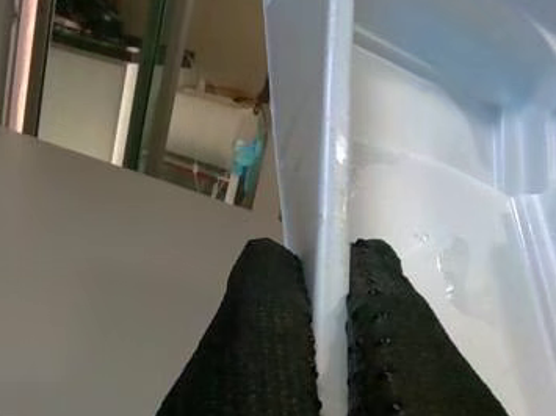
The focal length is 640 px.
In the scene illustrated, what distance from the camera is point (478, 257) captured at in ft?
0.531

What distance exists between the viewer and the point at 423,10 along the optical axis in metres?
0.168

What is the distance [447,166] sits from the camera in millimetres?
171

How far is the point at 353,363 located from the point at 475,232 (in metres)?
0.105

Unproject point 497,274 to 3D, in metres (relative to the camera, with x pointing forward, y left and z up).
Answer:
(0.163, -0.056, -0.017)

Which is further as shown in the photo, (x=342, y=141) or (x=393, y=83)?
(x=393, y=83)

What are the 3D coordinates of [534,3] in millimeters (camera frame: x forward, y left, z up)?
(180, -72, 58)

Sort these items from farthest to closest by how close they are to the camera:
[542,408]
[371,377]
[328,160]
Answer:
[542,408]
[328,160]
[371,377]

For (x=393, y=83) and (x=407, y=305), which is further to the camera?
(x=393, y=83)

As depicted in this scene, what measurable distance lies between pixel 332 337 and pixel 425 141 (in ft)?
0.335

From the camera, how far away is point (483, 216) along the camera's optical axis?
171mm

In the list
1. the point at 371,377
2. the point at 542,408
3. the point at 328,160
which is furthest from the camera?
the point at 542,408

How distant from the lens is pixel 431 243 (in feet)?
0.503

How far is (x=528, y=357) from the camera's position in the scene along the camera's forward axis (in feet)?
0.511

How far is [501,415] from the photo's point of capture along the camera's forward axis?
0.064 m

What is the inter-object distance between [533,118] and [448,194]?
0.047 meters

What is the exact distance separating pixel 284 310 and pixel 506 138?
0.459 ft

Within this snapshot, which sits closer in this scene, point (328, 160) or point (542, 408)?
point (328, 160)

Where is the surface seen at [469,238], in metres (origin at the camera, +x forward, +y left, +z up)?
(0.163, -0.049, -0.008)

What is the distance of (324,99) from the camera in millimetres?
94

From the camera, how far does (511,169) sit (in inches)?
7.35

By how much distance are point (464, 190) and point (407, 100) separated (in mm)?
28
